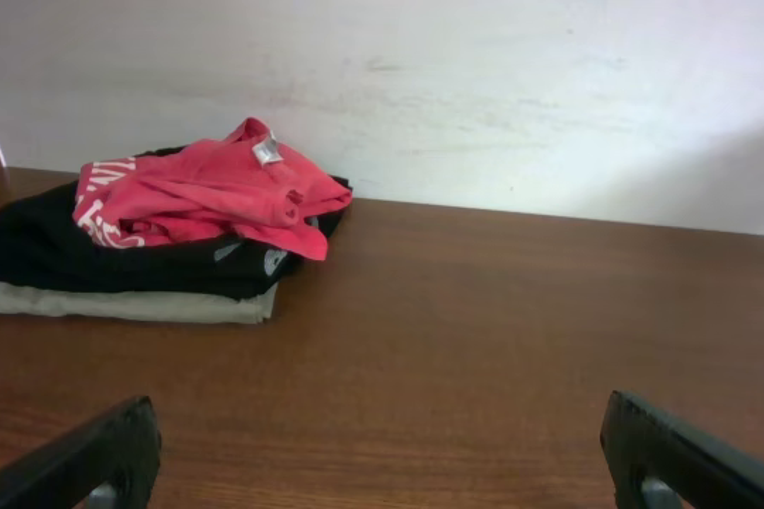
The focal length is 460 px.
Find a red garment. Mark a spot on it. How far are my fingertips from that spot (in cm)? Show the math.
Where the fingertips would meet: at (380, 419), depth ~ 9.5 cm
Red garment: at (200, 192), depth ~ 40.0 cm
Forward = object depth - fingertip depth = 40.0 - 9.5 = 30.5 cm
Right of the fingertips ~ -16.0 cm
Down from the fingertips ~ -8.9 cm
Distance = sqrt(forward**2 + right**2 + down**2) = sqrt(30.5**2 + (-16.0)**2 + (-8.9)**2) = 35.6 cm
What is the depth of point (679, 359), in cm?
38.8
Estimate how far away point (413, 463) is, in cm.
28.4
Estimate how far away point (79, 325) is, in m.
0.371
